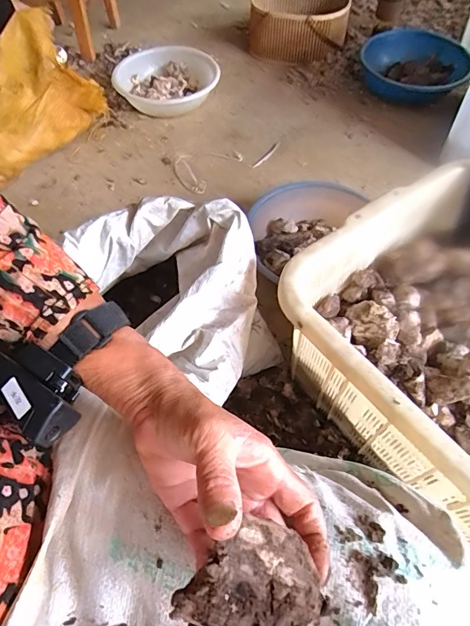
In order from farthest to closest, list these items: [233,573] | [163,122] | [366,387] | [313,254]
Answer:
[163,122], [313,254], [366,387], [233,573]

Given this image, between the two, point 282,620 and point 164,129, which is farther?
point 164,129

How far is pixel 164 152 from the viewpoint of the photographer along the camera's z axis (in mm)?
1144

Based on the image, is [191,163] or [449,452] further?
[191,163]

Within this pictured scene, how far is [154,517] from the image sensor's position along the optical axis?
0.265 m

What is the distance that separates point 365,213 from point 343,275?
0.099 meters

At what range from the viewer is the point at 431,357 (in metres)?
0.646

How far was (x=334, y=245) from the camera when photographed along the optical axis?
59.7 cm

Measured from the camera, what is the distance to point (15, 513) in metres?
0.233

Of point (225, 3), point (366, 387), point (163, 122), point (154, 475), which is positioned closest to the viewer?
point (154, 475)

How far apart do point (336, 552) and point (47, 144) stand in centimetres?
112.4

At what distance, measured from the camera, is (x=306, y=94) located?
131.4cm

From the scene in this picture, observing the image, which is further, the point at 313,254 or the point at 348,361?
the point at 313,254

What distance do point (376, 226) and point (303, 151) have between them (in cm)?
60.8

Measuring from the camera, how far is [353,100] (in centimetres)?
129.3

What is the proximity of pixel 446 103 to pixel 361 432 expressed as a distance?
38.65 inches

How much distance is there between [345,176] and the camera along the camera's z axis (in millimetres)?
1110

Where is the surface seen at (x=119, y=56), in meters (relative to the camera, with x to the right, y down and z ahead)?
(-0.408, -0.892, 1.438)

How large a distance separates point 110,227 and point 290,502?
0.454 m

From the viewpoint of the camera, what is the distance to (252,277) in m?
0.617

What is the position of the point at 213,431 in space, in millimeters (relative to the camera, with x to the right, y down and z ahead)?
(-13, 66, 228)

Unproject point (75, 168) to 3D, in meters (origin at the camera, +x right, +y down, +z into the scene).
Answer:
(-0.436, -0.394, 1.107)

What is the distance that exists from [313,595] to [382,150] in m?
1.154
